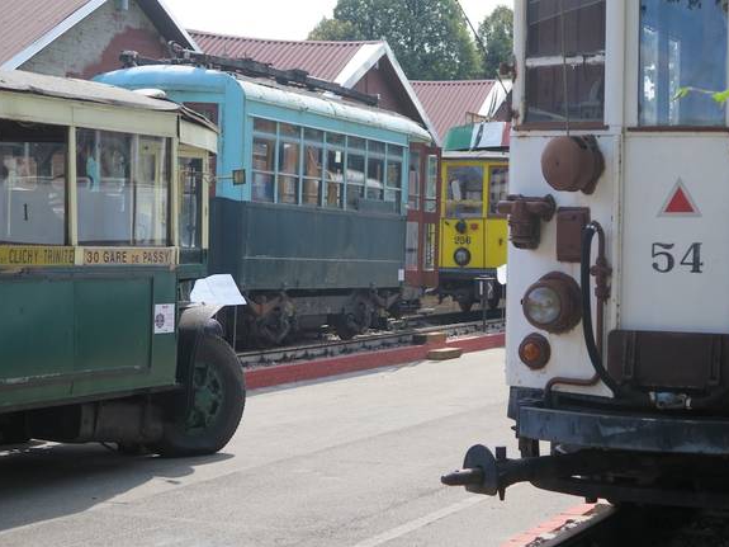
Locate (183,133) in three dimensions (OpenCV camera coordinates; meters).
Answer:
(-1.32, -1.02, 10.12)

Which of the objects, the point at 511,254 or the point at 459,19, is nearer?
the point at 511,254

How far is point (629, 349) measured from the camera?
19.6ft

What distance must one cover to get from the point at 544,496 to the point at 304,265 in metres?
9.13

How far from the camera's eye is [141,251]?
9.26 metres

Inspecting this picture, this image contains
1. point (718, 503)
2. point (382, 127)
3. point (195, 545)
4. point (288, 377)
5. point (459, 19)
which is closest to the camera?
point (718, 503)

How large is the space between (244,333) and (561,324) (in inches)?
436

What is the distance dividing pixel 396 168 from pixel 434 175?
1.87 m

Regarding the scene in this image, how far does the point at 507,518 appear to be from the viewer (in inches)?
321

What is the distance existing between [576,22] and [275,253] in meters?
10.9

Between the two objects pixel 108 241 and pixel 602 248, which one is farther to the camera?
pixel 108 241

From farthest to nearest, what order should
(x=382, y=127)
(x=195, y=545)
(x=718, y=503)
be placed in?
(x=382, y=127), (x=195, y=545), (x=718, y=503)

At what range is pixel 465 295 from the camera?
25.4 metres

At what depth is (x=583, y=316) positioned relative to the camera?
6.06 meters

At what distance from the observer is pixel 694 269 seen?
594cm

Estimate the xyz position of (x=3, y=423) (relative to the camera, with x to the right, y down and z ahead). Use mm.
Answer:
(-2297, 951, 8803)

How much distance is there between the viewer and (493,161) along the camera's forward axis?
24.8m

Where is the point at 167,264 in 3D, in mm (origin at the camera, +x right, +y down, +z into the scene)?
(-1346, -61, 9487)

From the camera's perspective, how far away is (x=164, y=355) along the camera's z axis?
939 centimetres

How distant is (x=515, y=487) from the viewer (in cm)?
916

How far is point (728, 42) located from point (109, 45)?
22171mm

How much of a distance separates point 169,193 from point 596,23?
4162 mm

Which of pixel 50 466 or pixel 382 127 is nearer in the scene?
pixel 50 466
